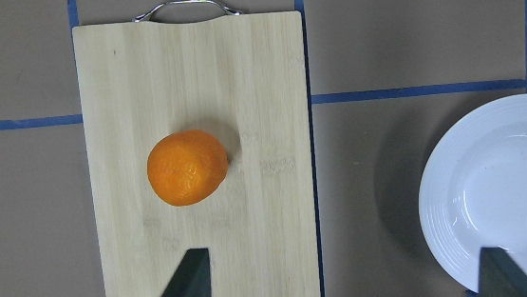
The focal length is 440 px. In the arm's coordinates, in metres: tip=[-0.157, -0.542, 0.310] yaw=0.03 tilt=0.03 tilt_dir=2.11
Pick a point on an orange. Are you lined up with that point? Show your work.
Orange: at (188, 161)
Spot straight below the gripper: (324, 127)
Offset right in the image ≈ -0.129 m
Offset up in the image ≈ -0.019 m
Image right, in the arm's axes = (cos(yaw), sin(yaw)) = (cos(0.03), sin(0.03)) = (1.000, 0.030)
Image up, in the arm's axes = (-sin(yaw), cos(yaw)) = (-0.030, 1.000)
Move = offset right × image right + offset up × image up = -0.129 × (1.000, 0.030) + (-0.019) × (-0.030, 1.000) = (-0.128, -0.023) m
New position = tip + move = (-0.157, -0.542) + (-0.128, -0.023) = (-0.285, -0.565) m
Distance to move = √((-0.128)² + (-0.023)²) = 0.130 m
Lined up (within 0.02 m)? 0.130 ≥ 0.02, so no
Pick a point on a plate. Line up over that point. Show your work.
Plate: at (516, 175)
Spot straight below the gripper: (324, 127)
Offset right in the image ≈ 0.208 m
Offset up in the image ≈ -0.058 m
Image right, in the arm's axes = (cos(yaw), sin(yaw)) = (cos(0.03), sin(0.03)) = (1.000, 0.030)
Image up, in the arm's axes = (-sin(yaw), cos(yaw)) = (-0.030, 1.000)
Move = offset right × image right + offset up × image up = 0.208 × (1.000, 0.030) + (-0.058) × (-0.030, 1.000) = (0.210, -0.052) m
New position = tip + move = (-0.157, -0.542) + (0.210, -0.052) = (0.053, -0.594) m
Distance to move = √(0.210² + (-0.052)²) = 0.216 m
Lined up to begin with (within 0.02 m)? 0.216 ≥ 0.02, so no
